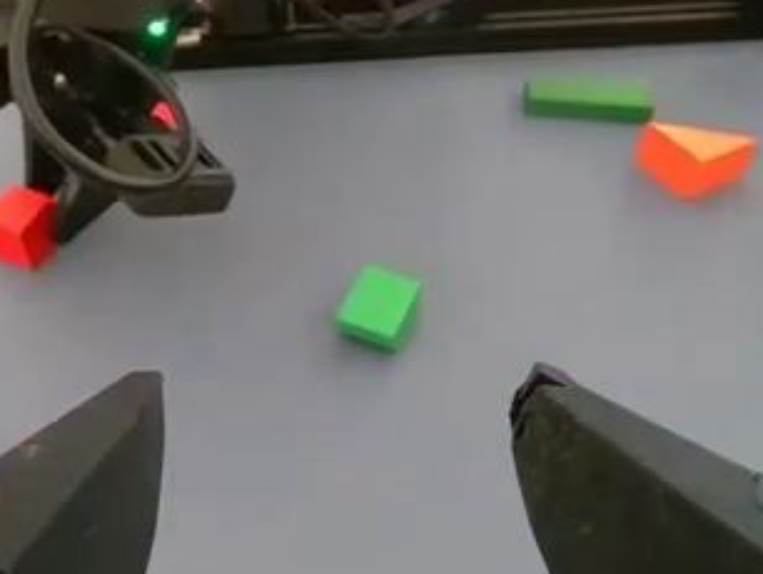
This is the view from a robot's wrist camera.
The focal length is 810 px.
In this shot, the vertical image direction of the green brick at column 587, row 101 with respect to the green cube at column 380, row 305 is up.
Horizontal move in the image needed to bring the green cube at column 380, row 305 to the red wedge at column 696, row 158: right.
The answer for where the green cube at column 380, row 305 is vertically in the image relative to the red wedge at column 696, row 158 is down.
To reach the green brick at column 587, row 101, the green cube at column 380, row 305 would have to move horizontally in the image, toward the right.
